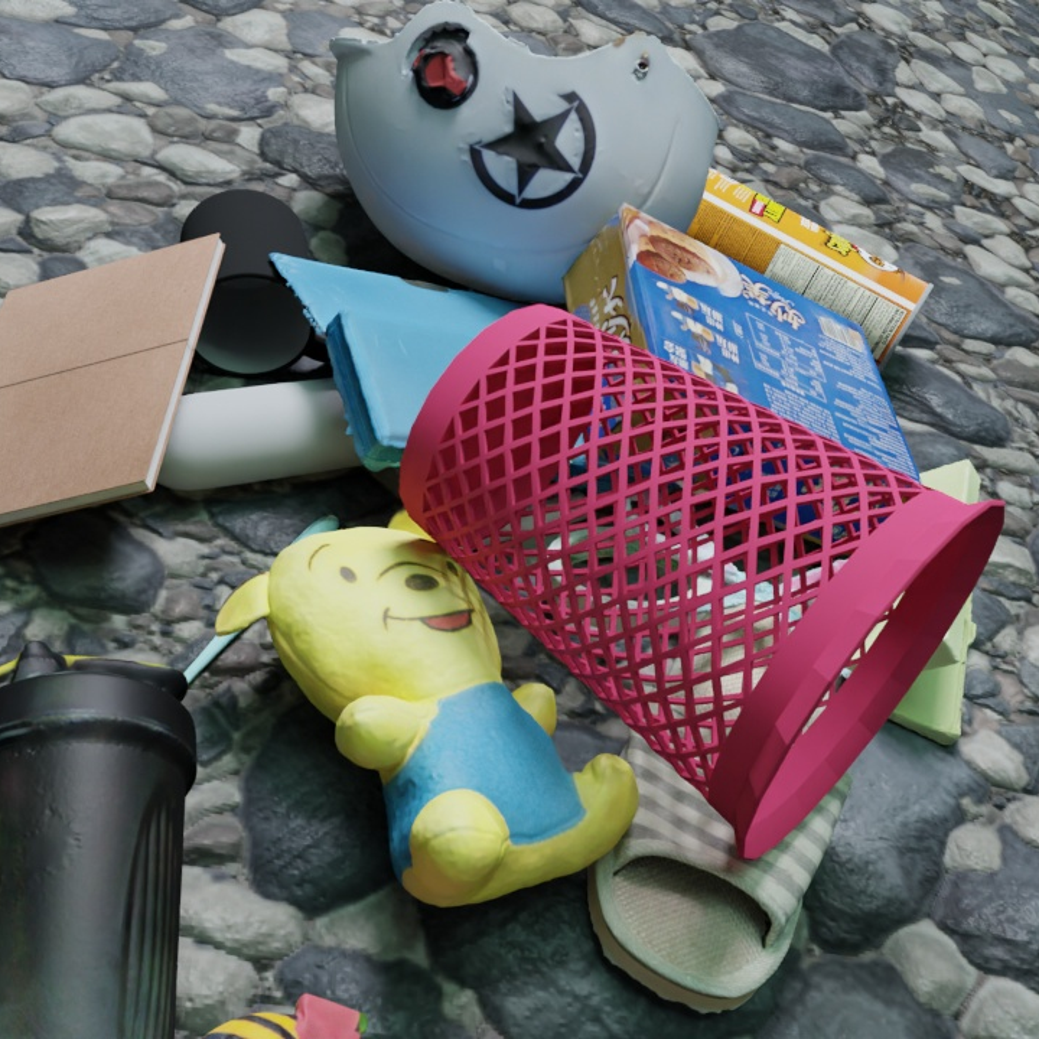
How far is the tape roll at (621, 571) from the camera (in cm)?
74.1
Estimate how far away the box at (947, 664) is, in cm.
80.3
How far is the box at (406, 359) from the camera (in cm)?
77.4
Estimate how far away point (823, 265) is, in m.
0.971
